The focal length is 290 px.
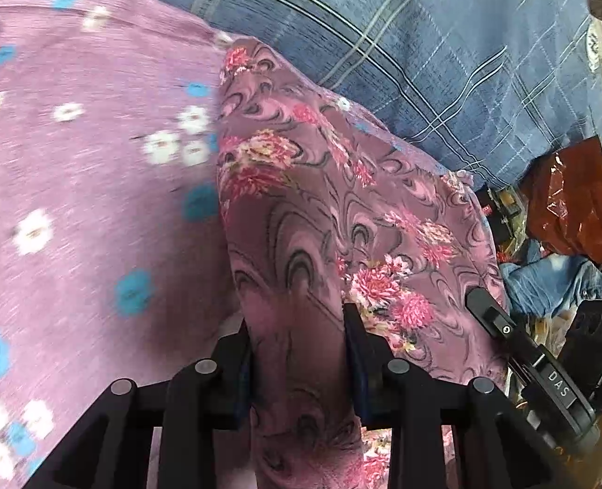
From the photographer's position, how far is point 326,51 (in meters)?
0.25

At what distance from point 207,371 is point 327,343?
0.05 meters

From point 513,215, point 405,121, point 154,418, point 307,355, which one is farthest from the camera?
point 513,215

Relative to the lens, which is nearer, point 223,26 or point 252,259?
point 252,259

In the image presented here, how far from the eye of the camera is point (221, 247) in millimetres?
149

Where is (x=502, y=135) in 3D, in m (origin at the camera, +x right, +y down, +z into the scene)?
(0.327, -0.177, 0.361)

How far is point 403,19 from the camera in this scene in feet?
0.71

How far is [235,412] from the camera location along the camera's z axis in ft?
0.23

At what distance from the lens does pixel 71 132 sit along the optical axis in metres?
0.12

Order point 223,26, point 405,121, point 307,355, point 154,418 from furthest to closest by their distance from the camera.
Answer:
1. point 405,121
2. point 223,26
3. point 307,355
4. point 154,418

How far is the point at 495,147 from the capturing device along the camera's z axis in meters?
0.38

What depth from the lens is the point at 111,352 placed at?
0.335 feet

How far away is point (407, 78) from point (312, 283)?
293mm

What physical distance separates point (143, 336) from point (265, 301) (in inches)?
2.47

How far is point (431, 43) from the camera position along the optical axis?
238 millimetres

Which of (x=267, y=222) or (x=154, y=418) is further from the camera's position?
(x=267, y=222)

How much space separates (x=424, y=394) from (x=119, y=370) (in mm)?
122

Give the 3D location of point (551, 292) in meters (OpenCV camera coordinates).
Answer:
(0.512, 0.102, 0.416)

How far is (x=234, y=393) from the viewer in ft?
0.25

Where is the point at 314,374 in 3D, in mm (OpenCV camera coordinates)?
(5, 49, 100)

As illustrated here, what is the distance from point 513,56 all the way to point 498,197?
303 millimetres

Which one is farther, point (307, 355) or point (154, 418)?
point (307, 355)

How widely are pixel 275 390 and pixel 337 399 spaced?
24 mm
